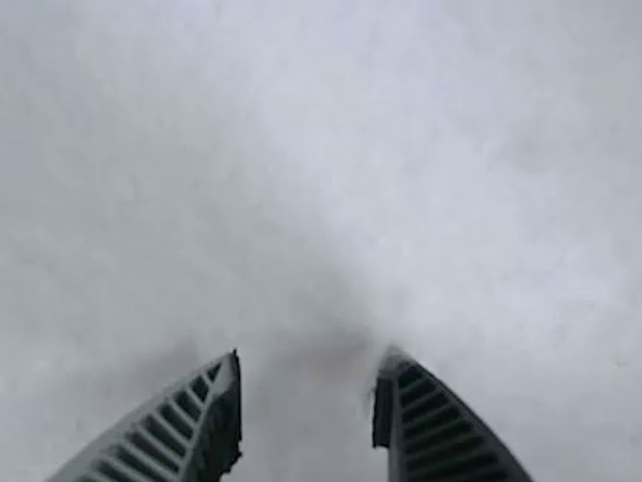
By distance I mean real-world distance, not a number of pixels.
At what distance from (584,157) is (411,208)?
28mm

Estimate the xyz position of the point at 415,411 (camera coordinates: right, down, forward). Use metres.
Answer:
(0.014, 0.026, 0.103)

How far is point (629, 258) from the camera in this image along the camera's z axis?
0.114 meters

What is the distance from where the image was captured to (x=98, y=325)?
108mm

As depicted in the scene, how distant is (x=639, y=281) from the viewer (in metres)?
0.115

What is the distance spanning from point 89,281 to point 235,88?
0.040 meters

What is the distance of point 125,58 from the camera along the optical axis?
0.100 m

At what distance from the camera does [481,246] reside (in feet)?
0.365

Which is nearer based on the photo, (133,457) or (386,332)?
(133,457)

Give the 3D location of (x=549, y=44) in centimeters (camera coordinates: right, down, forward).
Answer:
(3.5, -3.0, 10.6)

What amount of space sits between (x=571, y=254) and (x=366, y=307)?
0.113 ft

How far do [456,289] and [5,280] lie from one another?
0.075 metres

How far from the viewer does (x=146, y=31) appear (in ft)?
0.327

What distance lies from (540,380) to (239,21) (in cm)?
7.8

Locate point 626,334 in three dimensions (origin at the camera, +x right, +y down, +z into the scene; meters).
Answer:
(0.051, 0.016, 0.117)

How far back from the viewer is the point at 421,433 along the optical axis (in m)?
0.099

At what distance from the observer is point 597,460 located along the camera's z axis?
12.1 centimetres

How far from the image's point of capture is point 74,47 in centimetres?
9.9

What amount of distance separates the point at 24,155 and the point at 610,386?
10.5cm
